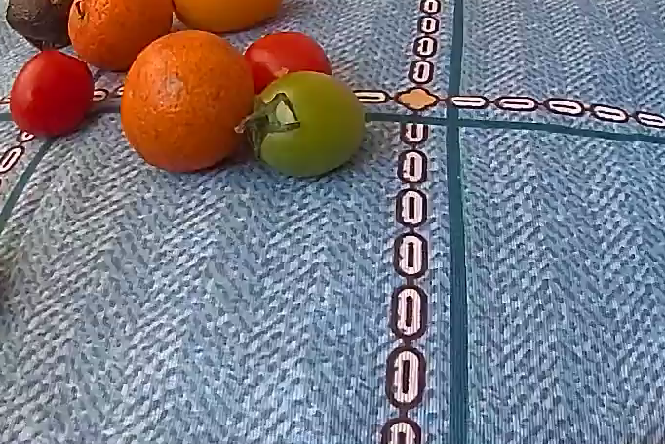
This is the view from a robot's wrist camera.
Give your best guess for how wide the stemmed green tomato at (306, 124) is.
[1] 29 mm [2] 13 mm [3] 6 mm
[1] 29 mm
From the camera, how far is the dark avocado at (43, 12)?
[1] 95 mm [2] 188 mm
[2] 188 mm
Give me the range from the camera to the stemmed green tomato at (306, 124).
[1] 142 mm [2] 77 mm
[1] 142 mm
